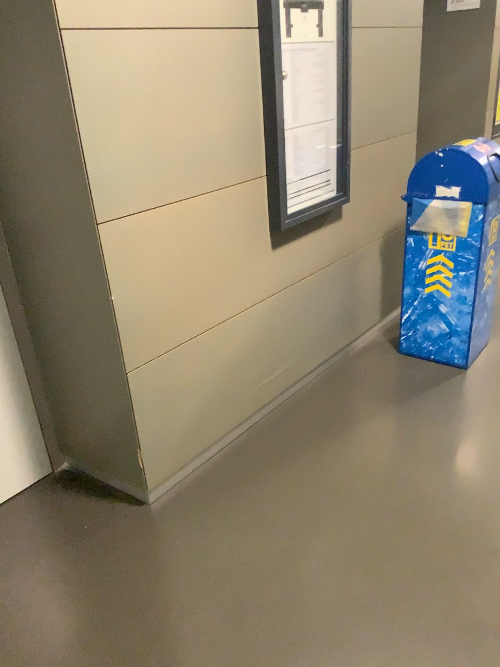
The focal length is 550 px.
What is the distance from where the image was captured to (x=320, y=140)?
7.77 ft

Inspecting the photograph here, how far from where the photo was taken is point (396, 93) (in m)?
2.83

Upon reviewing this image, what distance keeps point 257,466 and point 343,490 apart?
36 centimetres

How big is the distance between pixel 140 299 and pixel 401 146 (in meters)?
1.89

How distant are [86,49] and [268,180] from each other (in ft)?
2.95

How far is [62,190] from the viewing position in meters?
1.66

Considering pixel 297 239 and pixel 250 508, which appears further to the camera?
pixel 297 239

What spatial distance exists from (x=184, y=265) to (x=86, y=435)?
79 centimetres

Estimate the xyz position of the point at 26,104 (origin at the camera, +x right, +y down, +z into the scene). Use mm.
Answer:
(-642, -640, 1595)

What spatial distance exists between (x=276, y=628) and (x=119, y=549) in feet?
2.00

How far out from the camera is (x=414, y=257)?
9.13 ft

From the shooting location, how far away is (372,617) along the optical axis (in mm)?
1608

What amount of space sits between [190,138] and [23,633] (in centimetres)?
162

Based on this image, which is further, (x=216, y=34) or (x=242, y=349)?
(x=242, y=349)

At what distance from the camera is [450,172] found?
8.24 feet

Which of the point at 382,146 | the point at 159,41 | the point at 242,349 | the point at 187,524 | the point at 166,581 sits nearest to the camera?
the point at 159,41

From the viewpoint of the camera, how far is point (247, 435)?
245cm

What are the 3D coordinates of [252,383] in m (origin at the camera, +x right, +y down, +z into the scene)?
(0.02, 0.25, 2.44)

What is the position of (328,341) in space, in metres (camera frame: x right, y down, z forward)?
(0.41, 0.08, 2.86)

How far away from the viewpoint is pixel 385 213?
3.02 meters

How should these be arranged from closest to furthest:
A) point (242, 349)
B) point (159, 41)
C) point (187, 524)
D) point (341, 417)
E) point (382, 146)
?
point (159, 41) → point (187, 524) → point (242, 349) → point (341, 417) → point (382, 146)

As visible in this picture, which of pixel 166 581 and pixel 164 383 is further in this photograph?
pixel 164 383

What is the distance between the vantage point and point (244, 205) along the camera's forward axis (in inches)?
84.1
